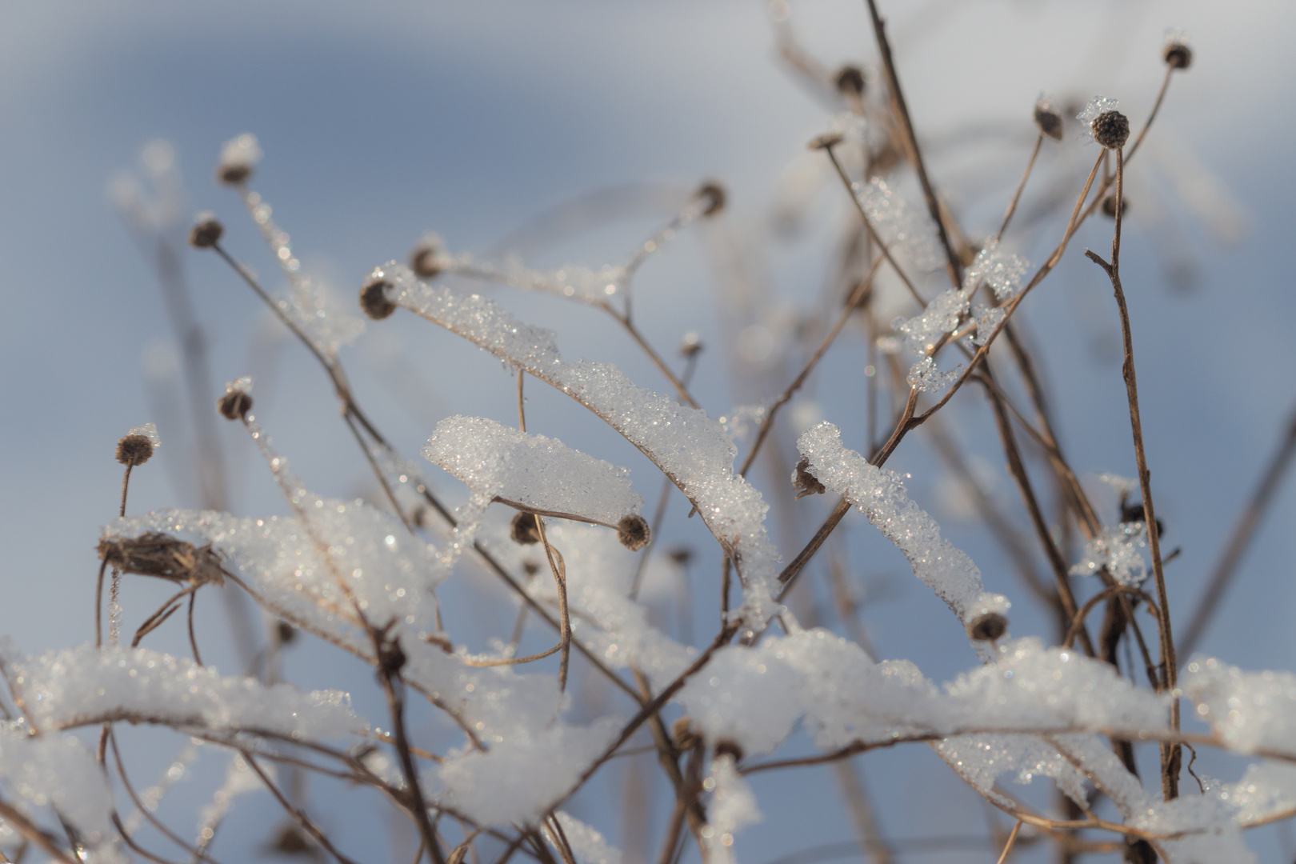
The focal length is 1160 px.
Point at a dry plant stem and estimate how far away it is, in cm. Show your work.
Pixel: (1147, 496)
Opposite edges: (1116, 154), (1178, 792)
Size in the image = sqrt((1178 - 1116)^2 + (792 - 154)^2) = 641 px
Physical size ≈ 9.9 cm
Distance from the camera = focal length * physical size / size in the image = 1160 * 9.9 / 641 = 17.9 cm
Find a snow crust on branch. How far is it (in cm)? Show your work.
Pixel: (624, 414)
Opposite edges: (394, 262), (775, 550)
Size in the image = sqrt((775 - 394)^2 + (550 - 262)^2) = 478 px
Physical size ≈ 7.7 cm
Distance from the camera = focal length * physical size / size in the image = 1160 * 7.7 / 478 = 18.7 cm
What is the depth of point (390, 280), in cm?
19.7
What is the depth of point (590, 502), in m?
0.193
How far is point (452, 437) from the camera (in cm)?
18.9
